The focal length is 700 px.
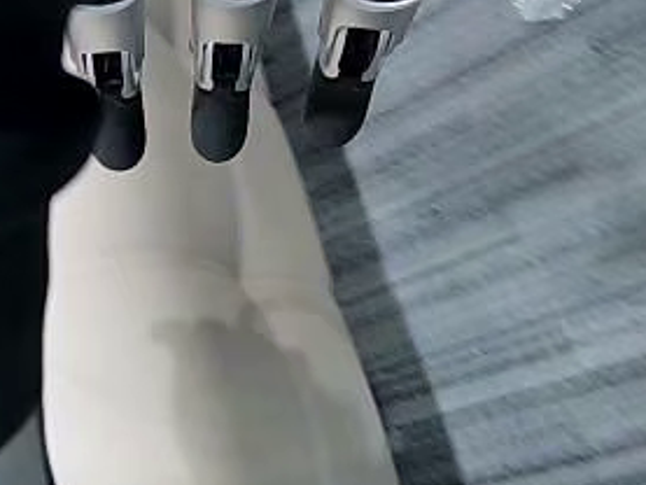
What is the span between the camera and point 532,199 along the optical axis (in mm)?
616

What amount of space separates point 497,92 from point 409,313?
203 millimetres

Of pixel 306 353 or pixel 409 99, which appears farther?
pixel 409 99

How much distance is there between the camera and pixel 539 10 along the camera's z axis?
0.634 meters

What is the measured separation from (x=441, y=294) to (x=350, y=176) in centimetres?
13.7

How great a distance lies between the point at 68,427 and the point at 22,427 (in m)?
0.285

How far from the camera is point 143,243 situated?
407 mm

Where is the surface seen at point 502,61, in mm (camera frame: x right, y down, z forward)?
(149, -155, 640)

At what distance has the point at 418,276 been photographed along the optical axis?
0.644 m

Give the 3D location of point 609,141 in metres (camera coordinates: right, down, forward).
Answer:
(0.216, -0.080, 0.600)

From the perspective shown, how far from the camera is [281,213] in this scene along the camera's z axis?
59.2 cm

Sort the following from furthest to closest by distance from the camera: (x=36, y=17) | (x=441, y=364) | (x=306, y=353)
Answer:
1. (x=441, y=364)
2. (x=306, y=353)
3. (x=36, y=17)

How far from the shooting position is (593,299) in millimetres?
590

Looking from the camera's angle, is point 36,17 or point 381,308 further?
point 381,308

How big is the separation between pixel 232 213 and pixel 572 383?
0.948 ft

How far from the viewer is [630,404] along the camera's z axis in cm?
57.4

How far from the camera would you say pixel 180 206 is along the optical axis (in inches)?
17.92

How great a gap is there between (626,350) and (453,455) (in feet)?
0.499

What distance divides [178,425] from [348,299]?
31.3cm

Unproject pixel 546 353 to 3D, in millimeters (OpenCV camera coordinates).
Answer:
(168, 84, 598)

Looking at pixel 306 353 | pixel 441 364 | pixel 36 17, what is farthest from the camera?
pixel 441 364

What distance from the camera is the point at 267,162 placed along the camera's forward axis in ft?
2.017
